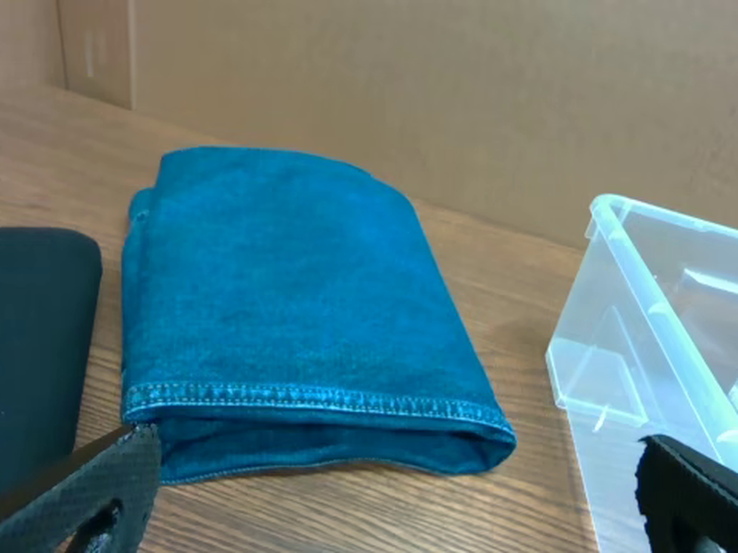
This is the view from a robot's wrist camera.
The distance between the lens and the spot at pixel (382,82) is 57.2 cm.
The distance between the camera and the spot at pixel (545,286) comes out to 51.0 cm.
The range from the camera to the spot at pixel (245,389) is 24.4 cm.
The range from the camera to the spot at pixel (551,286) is 51.3 cm.
